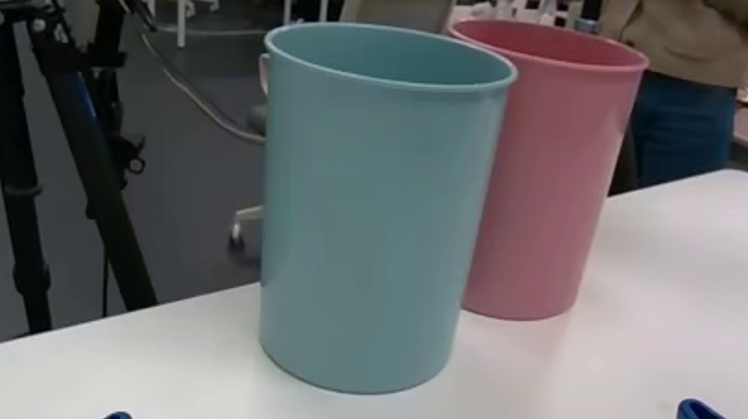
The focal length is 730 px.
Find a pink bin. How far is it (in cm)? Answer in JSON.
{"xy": [564, 122], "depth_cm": 49.5}
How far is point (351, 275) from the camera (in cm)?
42.0
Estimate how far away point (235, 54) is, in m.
4.39
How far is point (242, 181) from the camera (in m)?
2.87
